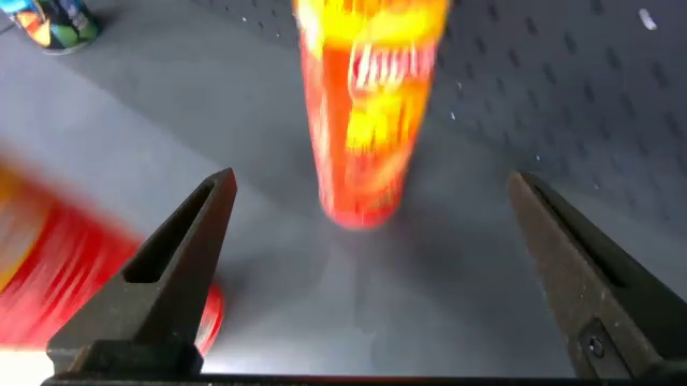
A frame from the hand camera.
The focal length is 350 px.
what depth is the surface at (x=446, y=267) at -> about 0.259m
Assess if the surface at (x=352, y=167) is at a larger distance from the camera than the surface at (x=32, y=148). -> nope
Tell me how far into the scene the surface at (x=20, y=105) sits, measured from the camera. -> about 0.356m
